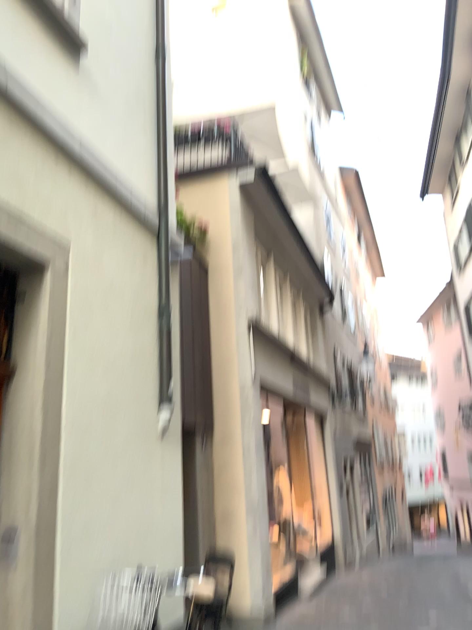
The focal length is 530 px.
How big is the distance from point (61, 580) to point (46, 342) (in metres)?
1.30

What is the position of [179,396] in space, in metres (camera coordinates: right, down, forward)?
(-0.51, 0.73, 4.67)

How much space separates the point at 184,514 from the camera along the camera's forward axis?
4422 mm

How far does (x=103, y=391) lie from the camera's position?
11.6 feet

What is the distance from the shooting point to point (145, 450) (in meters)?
4.01

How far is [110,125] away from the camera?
4223 millimetres

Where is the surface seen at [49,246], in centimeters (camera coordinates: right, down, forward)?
(-112, -40, 314)

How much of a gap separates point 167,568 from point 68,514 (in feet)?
4.67

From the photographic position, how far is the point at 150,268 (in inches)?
183

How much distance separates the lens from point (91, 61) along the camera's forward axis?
13.2 ft

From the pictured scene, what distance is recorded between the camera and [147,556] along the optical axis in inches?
150

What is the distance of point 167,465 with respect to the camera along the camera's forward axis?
14.3 feet

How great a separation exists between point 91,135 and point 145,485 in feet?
8.56

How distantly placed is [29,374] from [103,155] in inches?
73.2

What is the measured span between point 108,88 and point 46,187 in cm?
148

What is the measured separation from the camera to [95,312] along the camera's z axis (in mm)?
3586

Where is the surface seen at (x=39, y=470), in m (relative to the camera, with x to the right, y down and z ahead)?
(-1.07, 0.85, 2.86)
